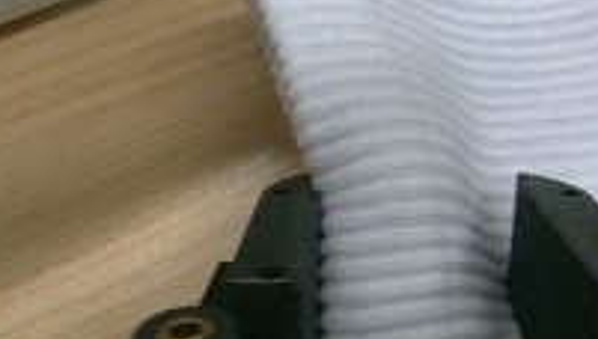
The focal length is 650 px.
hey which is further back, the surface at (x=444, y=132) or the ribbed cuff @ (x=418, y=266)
surface at (x=444, y=132)

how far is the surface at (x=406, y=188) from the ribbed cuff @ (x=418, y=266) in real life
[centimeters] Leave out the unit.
1.3

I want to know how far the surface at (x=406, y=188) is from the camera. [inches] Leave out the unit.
4.2

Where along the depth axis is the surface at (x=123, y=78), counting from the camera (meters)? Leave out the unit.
0.162

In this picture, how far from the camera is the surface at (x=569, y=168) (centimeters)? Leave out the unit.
15.2

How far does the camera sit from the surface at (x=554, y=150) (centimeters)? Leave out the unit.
15.3

